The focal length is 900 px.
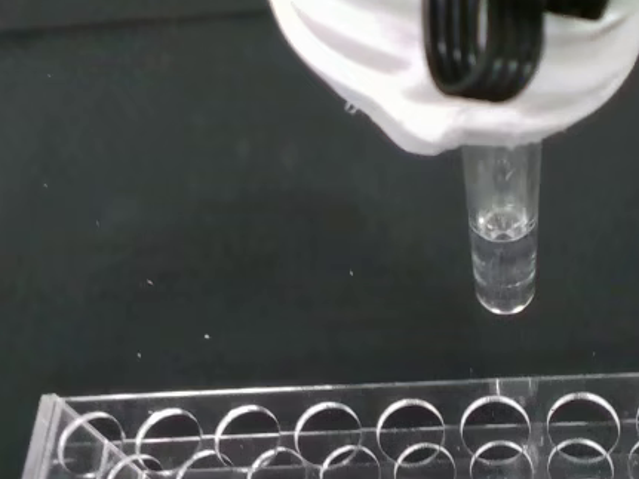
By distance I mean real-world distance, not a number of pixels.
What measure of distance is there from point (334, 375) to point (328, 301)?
0.109 ft

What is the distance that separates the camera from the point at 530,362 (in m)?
0.334

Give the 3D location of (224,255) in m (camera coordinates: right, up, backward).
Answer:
(-0.040, -0.007, -0.388)

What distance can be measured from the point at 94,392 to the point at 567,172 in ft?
0.697

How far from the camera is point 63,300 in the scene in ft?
1.286

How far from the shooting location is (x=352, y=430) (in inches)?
12.90

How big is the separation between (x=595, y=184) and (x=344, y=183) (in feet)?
0.350

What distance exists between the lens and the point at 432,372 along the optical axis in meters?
0.339

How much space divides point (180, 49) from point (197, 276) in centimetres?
13.7

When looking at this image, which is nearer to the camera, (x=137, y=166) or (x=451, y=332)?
(x=451, y=332)

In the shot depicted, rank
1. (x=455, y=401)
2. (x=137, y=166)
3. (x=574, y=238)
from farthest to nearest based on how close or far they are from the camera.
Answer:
(x=137, y=166)
(x=574, y=238)
(x=455, y=401)

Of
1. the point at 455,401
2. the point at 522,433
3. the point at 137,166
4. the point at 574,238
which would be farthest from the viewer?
the point at 137,166

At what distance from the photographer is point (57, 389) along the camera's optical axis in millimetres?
368

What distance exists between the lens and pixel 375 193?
0.391 metres

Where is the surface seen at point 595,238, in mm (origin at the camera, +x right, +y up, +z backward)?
(110, 1, -357)

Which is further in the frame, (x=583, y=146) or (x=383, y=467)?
(x=583, y=146)

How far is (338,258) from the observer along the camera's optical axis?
0.376 m

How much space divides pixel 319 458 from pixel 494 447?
0.063 meters

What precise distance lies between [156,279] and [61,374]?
5.3cm

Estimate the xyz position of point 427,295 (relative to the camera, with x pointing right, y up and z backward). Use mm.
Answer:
(43, -22, -358)

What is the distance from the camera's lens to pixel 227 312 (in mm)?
373

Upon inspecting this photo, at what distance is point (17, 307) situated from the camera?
394 millimetres

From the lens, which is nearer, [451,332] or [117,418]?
[117,418]
